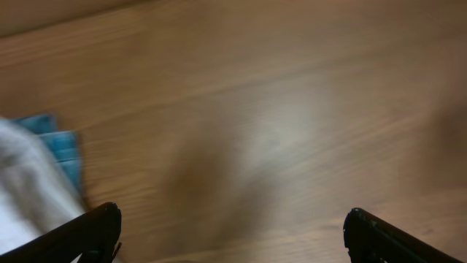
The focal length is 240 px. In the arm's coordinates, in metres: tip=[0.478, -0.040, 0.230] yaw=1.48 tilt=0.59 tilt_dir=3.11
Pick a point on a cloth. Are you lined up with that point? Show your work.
Cloth: at (60, 141)
Going straight down, the gripper lands at: (240, 179)
Gap right in the image ≈ -0.237 m
Gap up in the image ≈ 0.048 m
Image right, in the arm's axes = (cos(yaw), sin(yaw)) = (cos(1.48), sin(1.48)) = (0.091, 0.996)
Image up, in the arm's axes = (-sin(yaw), cos(yaw)) = (-0.996, 0.091)
Move = gap right × image right + gap up × image up = -0.237 × (0.091, 0.996) + 0.048 × (-0.996, 0.091) = (-0.069, -0.232) m
Target = tip + move = (0.478, -0.040) + (-0.069, -0.232) = (0.409, -0.272) m
Distance to move = √((-0.069)² + (-0.232)²) = 0.242 m
Lined up (within 0.02 m)? 0.242 ≥ 0.02, so no
